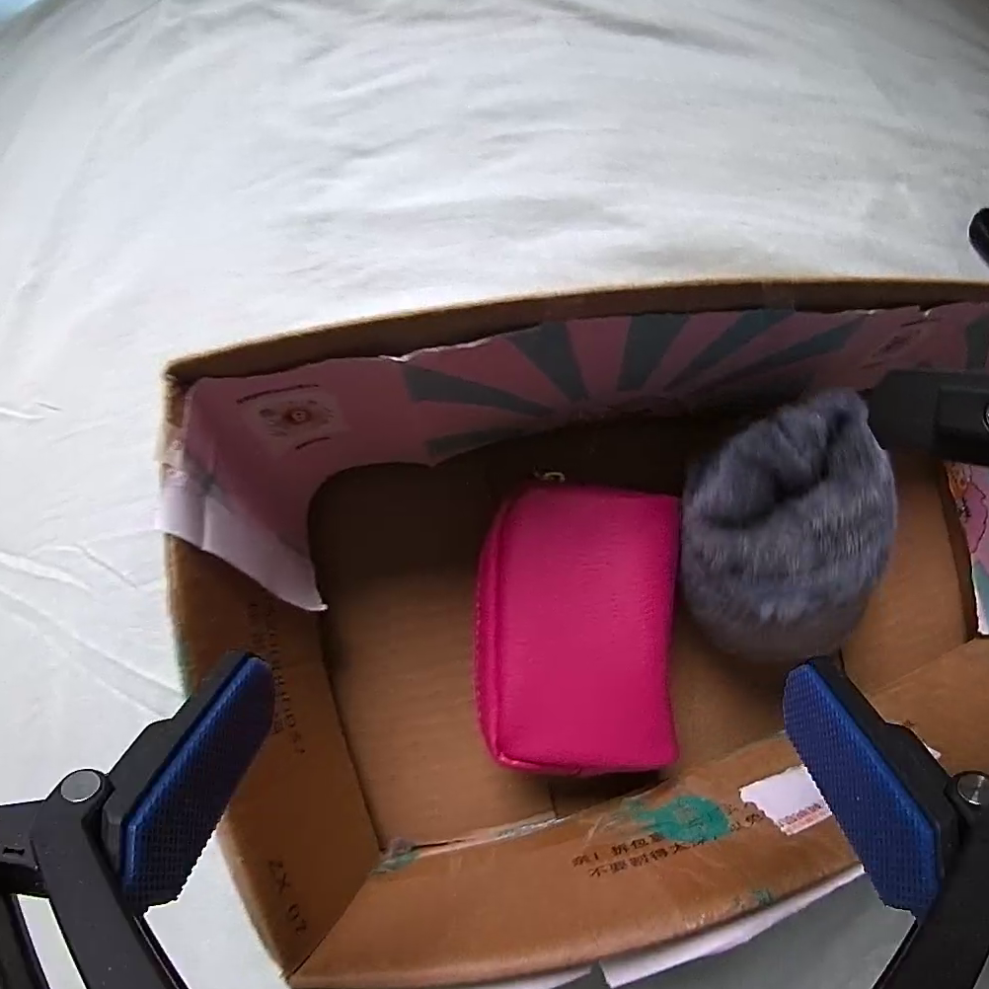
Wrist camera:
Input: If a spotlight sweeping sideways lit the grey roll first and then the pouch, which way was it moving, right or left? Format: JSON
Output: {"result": "left"}
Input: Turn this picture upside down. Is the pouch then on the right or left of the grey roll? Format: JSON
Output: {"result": "right"}
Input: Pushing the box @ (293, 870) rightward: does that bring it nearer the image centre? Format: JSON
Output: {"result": "yes"}
